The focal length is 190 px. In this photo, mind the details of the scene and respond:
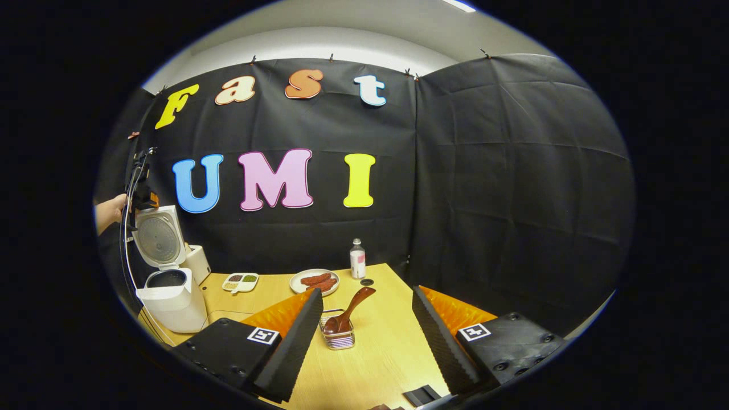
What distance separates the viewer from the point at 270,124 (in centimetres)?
69.4

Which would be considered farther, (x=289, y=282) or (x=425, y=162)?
(x=425, y=162)

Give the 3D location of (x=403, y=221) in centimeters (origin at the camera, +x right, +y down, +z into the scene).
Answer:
(21.8, 7.9, 104.5)

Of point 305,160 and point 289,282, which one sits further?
point 305,160

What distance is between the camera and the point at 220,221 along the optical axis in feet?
2.16

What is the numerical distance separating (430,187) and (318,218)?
63.2 cm

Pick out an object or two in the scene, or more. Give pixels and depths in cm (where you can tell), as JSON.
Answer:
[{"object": "wooden spoon", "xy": [362, 295], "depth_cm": 35.6}, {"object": "divided dish", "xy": [241, 282], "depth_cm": 57.5}, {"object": "small bottle", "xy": [357, 259], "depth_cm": 67.2}, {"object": "wooden table", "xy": [387, 353]}, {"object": "small chopstick holder", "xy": [337, 339], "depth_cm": 30.6}]

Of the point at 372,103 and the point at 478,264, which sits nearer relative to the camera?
the point at 478,264

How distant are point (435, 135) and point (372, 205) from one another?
1.973ft

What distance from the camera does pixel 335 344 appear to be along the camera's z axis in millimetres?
303

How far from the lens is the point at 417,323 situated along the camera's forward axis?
1.340 ft

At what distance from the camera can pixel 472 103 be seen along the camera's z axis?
0.70 metres

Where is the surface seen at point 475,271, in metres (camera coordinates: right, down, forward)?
(0.528, 0.339, 0.715)

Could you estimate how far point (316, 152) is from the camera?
0.81 meters

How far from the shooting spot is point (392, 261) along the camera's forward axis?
105.1 centimetres

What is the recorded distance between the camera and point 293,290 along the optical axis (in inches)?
23.16

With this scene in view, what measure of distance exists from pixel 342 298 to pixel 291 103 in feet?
3.32

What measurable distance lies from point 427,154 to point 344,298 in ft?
3.10
